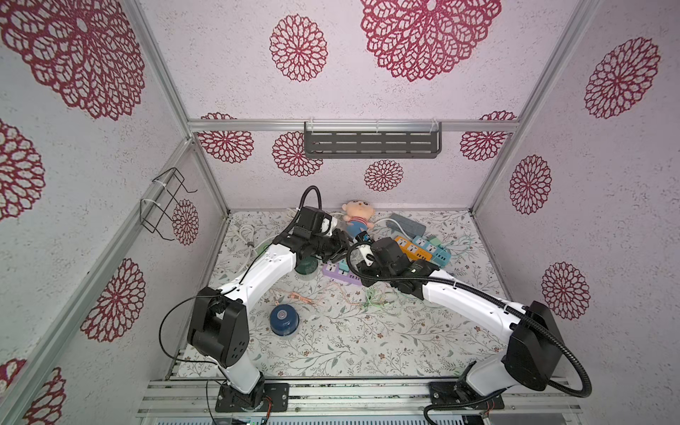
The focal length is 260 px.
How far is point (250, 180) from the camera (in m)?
1.15
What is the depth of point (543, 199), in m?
0.87
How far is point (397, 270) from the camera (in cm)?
62.2
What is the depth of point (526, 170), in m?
0.96
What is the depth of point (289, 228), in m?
0.69
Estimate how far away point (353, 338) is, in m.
0.87
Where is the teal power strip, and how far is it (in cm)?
(441, 256), 104.3 cm
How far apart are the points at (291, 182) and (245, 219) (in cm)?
27.4
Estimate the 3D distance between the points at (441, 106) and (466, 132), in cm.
16.2
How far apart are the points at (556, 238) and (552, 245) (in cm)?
3.3
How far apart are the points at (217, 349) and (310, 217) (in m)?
0.35
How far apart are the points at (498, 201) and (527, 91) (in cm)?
42.1
